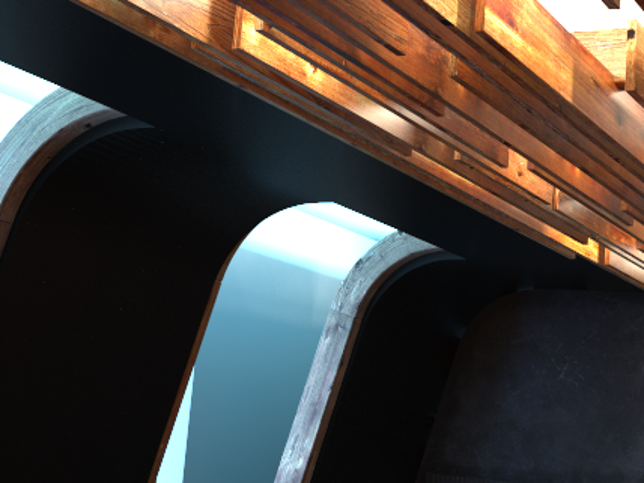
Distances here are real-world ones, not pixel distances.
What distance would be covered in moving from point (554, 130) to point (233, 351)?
17.4ft

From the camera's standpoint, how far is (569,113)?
158 inches

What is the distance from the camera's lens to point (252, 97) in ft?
14.9

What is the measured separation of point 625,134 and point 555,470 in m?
5.22

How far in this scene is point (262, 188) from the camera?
6.22 metres

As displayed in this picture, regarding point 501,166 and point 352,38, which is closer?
point 352,38

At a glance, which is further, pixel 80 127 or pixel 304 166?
pixel 304 166

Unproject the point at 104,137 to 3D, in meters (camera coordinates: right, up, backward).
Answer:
(-0.88, 0.42, -5.27)

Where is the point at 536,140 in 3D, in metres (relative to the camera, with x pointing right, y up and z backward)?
(0.74, 0.35, -4.60)

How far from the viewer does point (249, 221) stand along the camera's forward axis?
21.6 feet

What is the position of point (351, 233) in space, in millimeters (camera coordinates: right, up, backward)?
(235, 70, -10778)

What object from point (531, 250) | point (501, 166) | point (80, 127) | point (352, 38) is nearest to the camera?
point (352, 38)

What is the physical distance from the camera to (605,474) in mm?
8995

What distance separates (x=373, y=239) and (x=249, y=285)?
2.04 metres

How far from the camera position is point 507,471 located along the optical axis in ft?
30.5

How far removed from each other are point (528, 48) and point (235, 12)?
808mm

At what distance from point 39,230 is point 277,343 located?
4.38m

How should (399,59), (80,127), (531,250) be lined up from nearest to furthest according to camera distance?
(399,59) → (80,127) → (531,250)

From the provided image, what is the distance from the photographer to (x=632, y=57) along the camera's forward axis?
3628 millimetres

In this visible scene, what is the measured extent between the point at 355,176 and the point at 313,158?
0.36m

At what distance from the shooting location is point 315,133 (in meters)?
5.01

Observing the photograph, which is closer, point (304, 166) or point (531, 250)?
point (304, 166)

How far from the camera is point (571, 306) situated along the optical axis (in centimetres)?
928
